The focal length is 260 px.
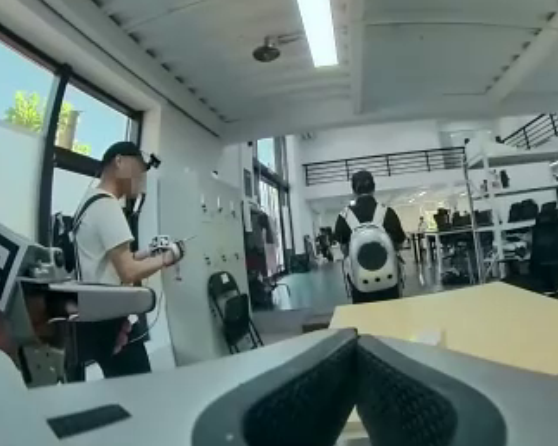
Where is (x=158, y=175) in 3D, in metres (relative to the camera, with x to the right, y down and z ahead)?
(-1.143, -0.424, 2.482)

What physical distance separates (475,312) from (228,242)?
233.1 cm

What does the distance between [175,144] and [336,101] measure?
1944 millimetres

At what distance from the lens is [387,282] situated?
1.590m

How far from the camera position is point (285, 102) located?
10.337ft

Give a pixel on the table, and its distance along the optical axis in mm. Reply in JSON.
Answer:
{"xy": [522, 327], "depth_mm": 617}

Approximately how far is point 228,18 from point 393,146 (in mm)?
3893

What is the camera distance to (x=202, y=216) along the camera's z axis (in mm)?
2354

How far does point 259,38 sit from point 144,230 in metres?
1.964

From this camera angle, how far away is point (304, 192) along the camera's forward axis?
505.4 cm

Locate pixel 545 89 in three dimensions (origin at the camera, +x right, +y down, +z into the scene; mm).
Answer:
(3513, -1891, 2088)

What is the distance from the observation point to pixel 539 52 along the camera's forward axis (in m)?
1.374

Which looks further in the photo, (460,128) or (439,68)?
(460,128)

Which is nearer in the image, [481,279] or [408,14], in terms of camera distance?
[408,14]

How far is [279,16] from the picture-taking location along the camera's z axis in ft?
5.695

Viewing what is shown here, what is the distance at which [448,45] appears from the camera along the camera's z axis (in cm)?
182.2

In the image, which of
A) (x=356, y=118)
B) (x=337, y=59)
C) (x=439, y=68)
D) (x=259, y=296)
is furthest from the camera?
(x=259, y=296)

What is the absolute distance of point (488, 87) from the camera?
2.356m
